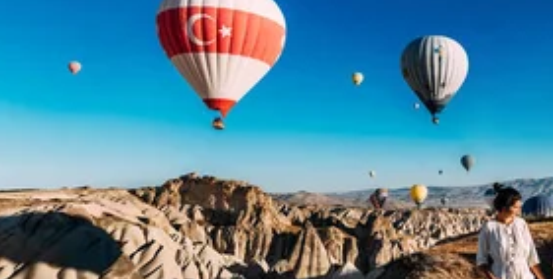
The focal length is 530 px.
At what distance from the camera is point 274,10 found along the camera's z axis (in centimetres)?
2571

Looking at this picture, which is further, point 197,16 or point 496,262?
point 197,16

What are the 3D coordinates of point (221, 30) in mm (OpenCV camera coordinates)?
(-2292, -4806, 23955)

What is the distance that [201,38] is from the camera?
24.1 metres

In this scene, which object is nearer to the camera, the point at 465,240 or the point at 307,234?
the point at 465,240

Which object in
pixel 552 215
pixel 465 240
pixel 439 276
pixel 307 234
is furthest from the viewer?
pixel 307 234

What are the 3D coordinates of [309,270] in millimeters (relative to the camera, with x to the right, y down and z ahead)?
(4862, 17894, 72836)

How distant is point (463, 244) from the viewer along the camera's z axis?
27.8 meters

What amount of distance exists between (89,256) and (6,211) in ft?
60.4

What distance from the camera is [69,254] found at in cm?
6438

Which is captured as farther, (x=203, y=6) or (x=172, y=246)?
(x=172, y=246)

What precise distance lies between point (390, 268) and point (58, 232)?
52.9m

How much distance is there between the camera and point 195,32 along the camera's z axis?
24037mm

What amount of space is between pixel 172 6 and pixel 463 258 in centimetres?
1701

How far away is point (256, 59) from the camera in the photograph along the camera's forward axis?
25.4 metres

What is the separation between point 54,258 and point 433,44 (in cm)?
5095

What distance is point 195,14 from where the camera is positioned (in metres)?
23.8

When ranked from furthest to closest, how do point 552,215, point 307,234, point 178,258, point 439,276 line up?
point 307,234 → point 178,258 → point 552,215 → point 439,276

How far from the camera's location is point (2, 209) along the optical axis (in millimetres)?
76733

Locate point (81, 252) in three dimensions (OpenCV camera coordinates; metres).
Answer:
(-22.05, 13.06, 64.89)

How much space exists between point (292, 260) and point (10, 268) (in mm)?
33238

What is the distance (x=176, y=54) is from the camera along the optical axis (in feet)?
81.9
